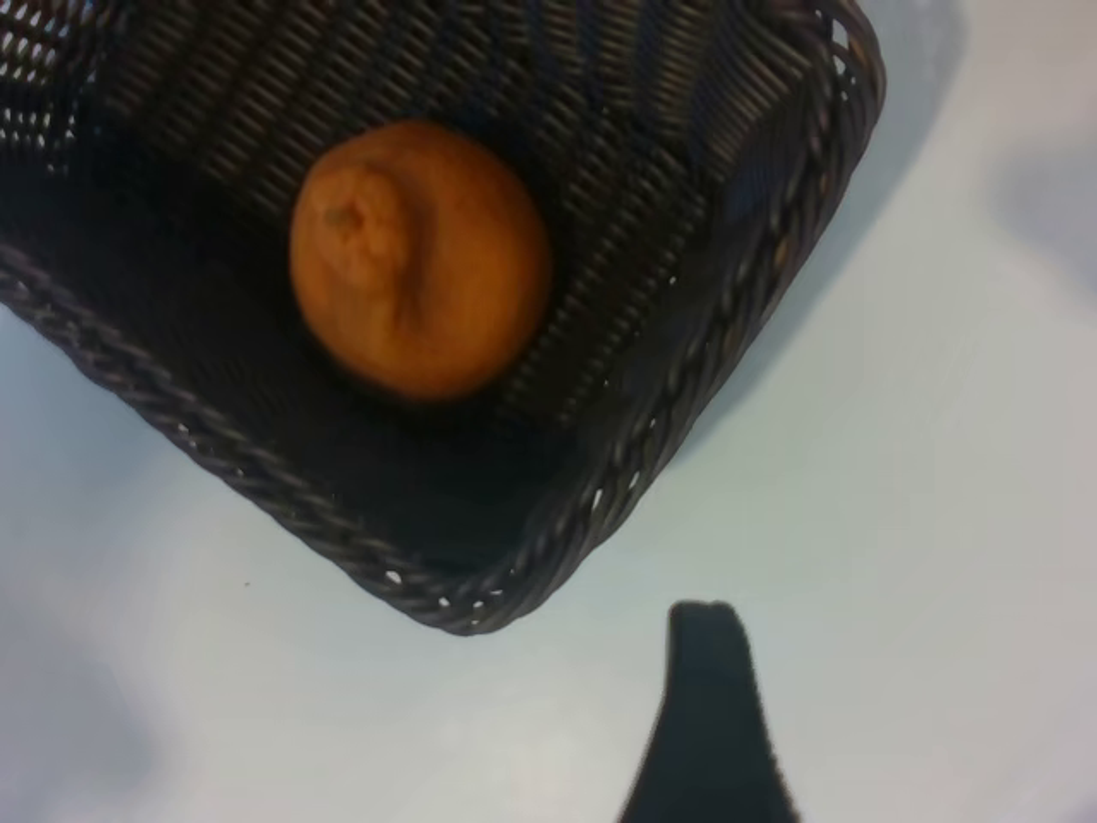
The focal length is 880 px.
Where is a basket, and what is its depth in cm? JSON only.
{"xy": [683, 138], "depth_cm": 34.3}
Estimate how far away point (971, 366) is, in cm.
32.9
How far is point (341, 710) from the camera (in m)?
0.374
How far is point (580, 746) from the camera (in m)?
0.353
